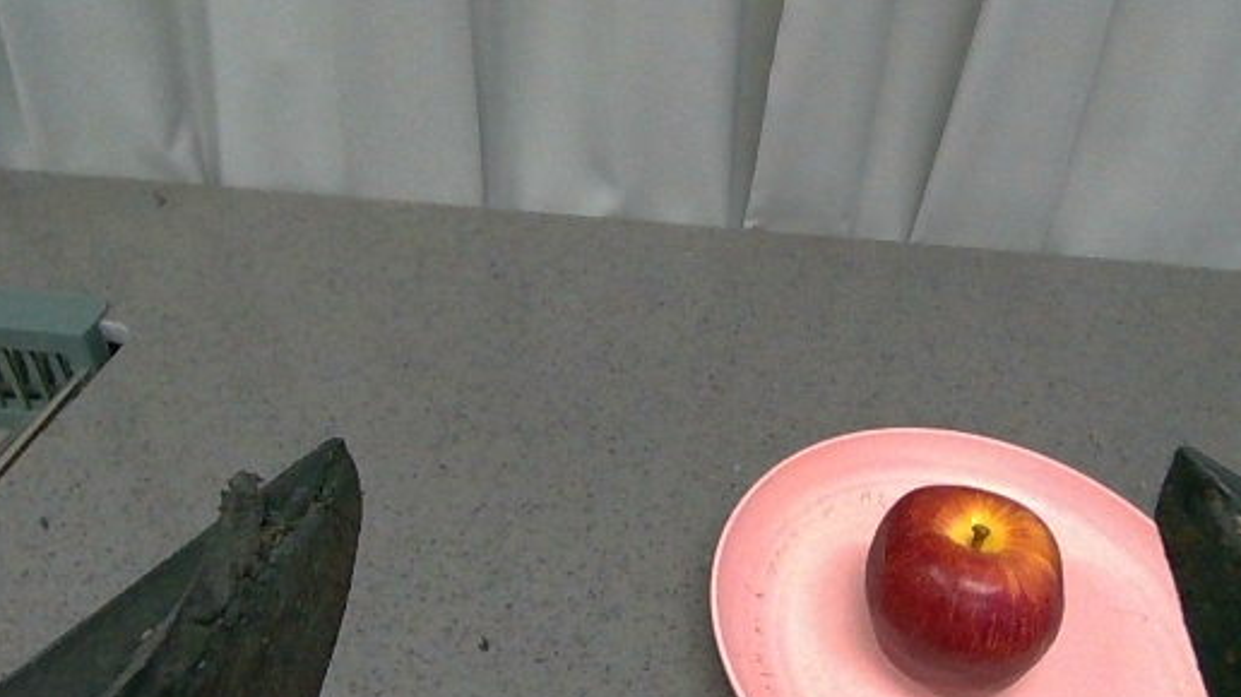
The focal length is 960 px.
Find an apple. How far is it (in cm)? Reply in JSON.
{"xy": [965, 573], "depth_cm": 36.1}
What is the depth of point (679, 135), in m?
0.69
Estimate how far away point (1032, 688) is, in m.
0.40
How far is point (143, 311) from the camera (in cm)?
60.4
